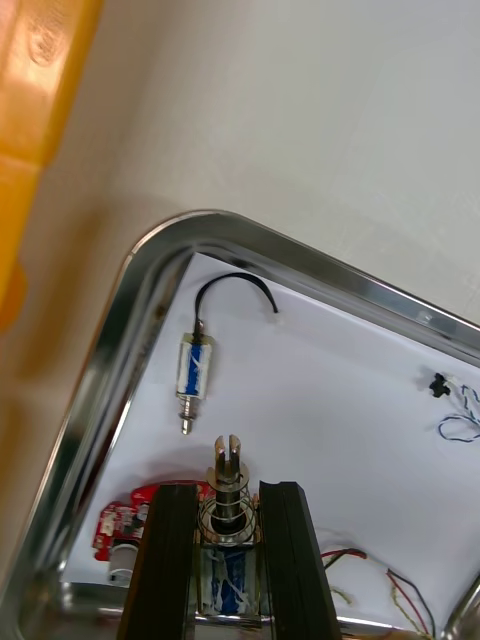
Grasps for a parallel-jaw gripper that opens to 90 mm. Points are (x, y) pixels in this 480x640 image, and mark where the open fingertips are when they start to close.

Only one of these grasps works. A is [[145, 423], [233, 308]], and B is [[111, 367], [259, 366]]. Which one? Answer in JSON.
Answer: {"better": "A", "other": "blocked"}

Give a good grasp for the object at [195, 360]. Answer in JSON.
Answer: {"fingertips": [[153, 368], [225, 375]]}

